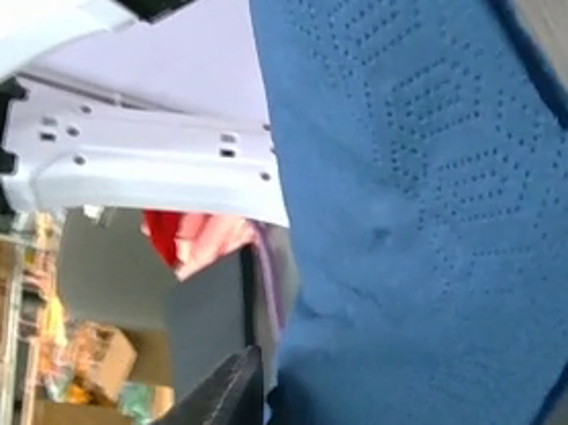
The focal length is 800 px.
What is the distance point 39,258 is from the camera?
13.397 ft

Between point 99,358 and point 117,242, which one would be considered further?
point 99,358

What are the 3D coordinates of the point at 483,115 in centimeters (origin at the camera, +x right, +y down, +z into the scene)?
(2.0, -1.0, 8.0)

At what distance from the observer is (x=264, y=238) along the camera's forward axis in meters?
0.883

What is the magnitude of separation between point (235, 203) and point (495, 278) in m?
0.418

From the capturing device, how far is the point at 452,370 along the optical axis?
9.0cm

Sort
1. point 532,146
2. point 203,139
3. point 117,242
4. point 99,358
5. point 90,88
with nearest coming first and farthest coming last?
point 532,146
point 203,139
point 90,88
point 117,242
point 99,358

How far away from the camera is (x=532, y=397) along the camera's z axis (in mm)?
83

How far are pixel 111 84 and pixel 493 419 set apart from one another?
772 millimetres

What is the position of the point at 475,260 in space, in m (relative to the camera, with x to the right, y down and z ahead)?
(0.021, 0.005, 0.085)

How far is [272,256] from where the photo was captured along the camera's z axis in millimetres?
858

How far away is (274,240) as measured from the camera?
867 mm

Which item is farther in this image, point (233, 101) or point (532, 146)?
point (233, 101)

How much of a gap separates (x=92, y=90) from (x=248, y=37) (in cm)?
16.2

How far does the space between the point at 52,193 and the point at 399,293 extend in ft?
1.355

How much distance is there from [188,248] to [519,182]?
0.953 m

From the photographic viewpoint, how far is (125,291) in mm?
1783

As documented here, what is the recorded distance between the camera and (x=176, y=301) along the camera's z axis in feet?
3.290

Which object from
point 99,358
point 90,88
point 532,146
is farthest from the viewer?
point 99,358

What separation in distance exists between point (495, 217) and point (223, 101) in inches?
31.02

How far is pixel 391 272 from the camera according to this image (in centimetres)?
9.6

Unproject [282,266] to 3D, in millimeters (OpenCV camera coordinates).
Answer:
(0, 57, 837)
